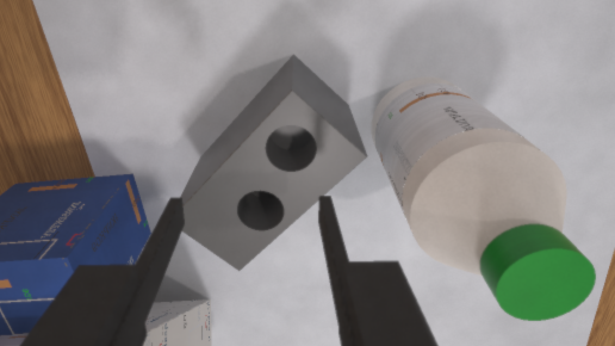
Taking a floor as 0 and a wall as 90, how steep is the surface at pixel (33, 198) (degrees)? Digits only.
90
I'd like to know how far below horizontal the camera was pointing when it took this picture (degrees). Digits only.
62
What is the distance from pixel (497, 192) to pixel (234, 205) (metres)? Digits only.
0.12
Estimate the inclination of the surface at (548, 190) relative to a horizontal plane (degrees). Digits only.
57
